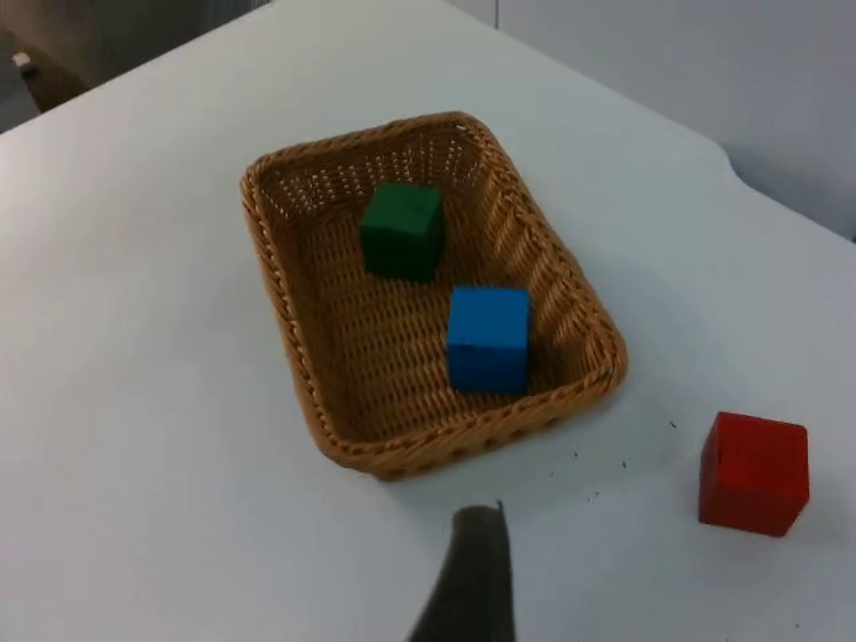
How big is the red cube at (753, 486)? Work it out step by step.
Real size: about 6.7 cm
Edges: (746, 530), (766, 419)
Size in pixels = sqrt((766 - 746)^2 + (530 - 419)^2) = 113 px
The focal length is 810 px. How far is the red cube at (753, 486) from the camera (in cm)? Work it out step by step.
Depth = focal length * real size / size in pixels = 810 * 6.7 / 113 = 48.0 cm
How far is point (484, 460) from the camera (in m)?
0.52
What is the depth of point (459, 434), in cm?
45.9
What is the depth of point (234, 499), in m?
0.51
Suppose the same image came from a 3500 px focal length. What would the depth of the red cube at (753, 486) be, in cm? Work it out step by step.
Depth = focal length * real size / size in pixels = 3500 * 6.7 / 113 = 207.5 cm
